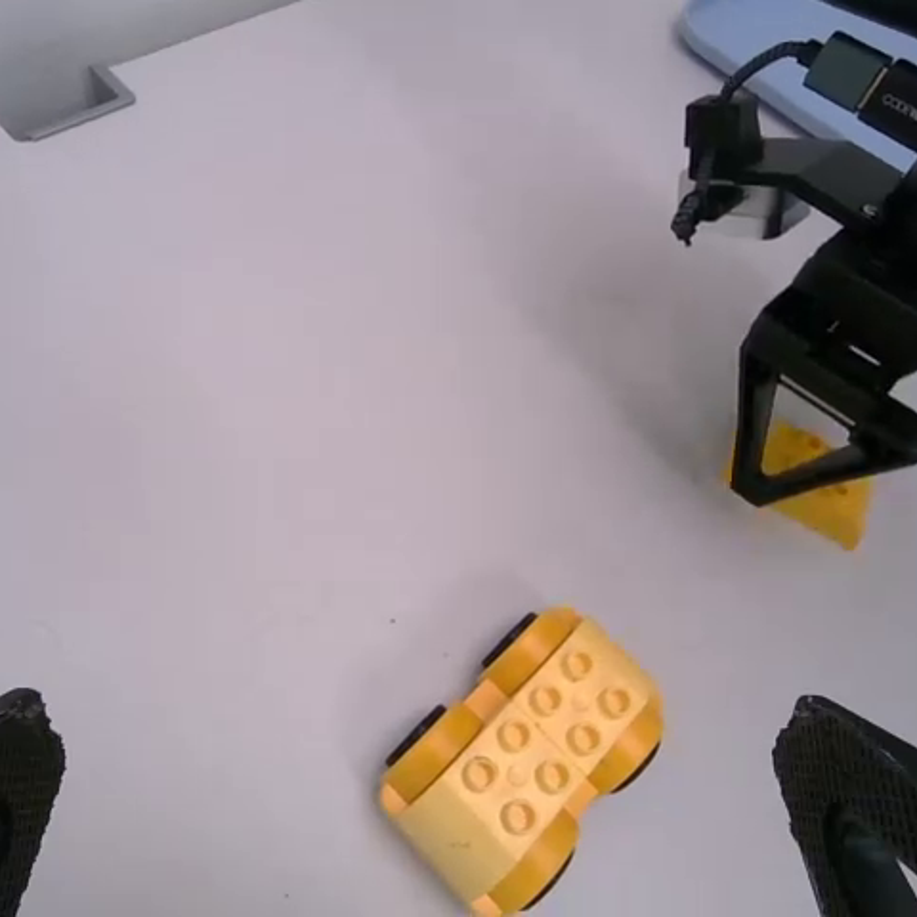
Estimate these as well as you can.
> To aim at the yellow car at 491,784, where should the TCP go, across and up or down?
Right: 2.3 cm, then down: 10.5 cm.
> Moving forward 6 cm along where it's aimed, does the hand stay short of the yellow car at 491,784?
Yes.
